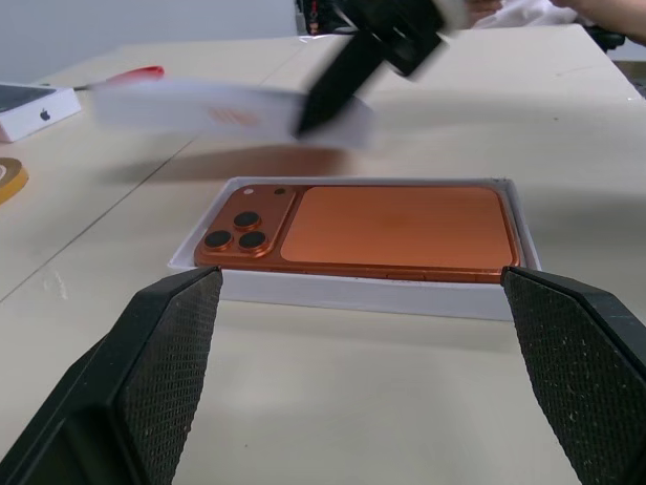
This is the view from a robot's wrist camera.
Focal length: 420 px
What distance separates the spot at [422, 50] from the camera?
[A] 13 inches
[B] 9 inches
B
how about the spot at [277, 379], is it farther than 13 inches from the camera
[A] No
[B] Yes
A
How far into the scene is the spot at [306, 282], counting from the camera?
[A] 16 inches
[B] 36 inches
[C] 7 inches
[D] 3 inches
C
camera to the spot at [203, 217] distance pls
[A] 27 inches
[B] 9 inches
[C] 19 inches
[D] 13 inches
B
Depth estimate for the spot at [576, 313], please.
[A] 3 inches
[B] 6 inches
A
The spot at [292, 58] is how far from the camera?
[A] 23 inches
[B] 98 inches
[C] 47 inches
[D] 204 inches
A
